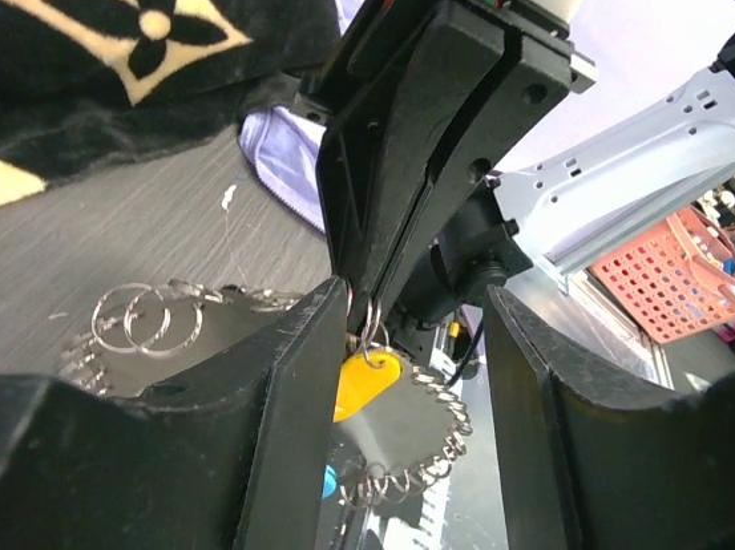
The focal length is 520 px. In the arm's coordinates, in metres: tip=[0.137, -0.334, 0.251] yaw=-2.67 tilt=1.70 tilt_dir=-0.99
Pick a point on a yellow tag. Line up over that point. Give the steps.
Yellow tag: at (362, 383)
Going straight down, the gripper lands at: (126, 528)
Offset right in the image ≈ 0.025 m
Offset up in the image ≈ 0.011 m
Image right, in the arm's axes = (cos(yaw), sin(yaw)) = (cos(-2.67), sin(-2.67)) = (-0.891, -0.454)
Image up, in the arm's axes = (-sin(yaw), cos(yaw)) = (0.454, -0.891)
Move = offset right · image right + offset up · image up = 0.025 · (-0.891, -0.454) + 0.011 · (0.454, -0.891) = (-0.017, -0.021) m
Goal = tip + move = (0.137, -0.334) + (-0.017, -0.021) = (0.120, -0.355) m
Length of the move = √((-0.017)² + (-0.021)²) = 0.027 m
Already lined up (within 0.02 m)? 0.027 ≥ 0.02, so no
